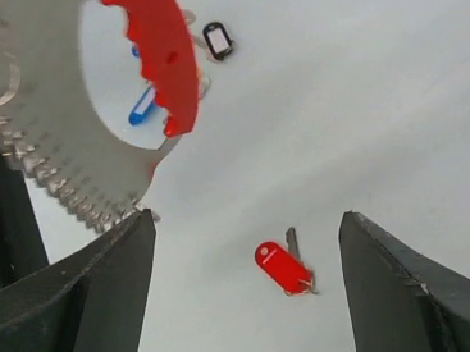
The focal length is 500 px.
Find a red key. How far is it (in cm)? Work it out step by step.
Pixel: (274, 259)
Edge pixels: (260, 244), (307, 290)
Size in pixels = √((307 − 260)² + (290 − 244)²) = 66 px
Actual size ≈ 5.0 cm
Distance from the camera = focal length × actual size / size in pixels = 500 × 5.0 / 66 = 37.9 cm
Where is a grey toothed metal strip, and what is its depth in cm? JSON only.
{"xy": [49, 129], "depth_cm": 17.0}
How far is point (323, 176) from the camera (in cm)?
40.8
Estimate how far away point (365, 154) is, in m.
0.410
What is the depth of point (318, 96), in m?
0.443
